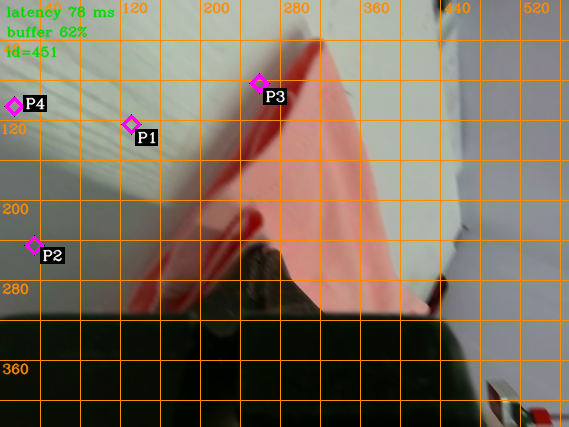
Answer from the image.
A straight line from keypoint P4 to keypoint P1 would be 2.7 centimetres long.
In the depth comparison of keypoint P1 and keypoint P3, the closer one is keypoint P1.
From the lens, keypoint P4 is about 7.4 centimetres away.
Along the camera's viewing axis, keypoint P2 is 8.9 centimetres out.
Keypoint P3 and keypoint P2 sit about 8.7 centimetres from each other.
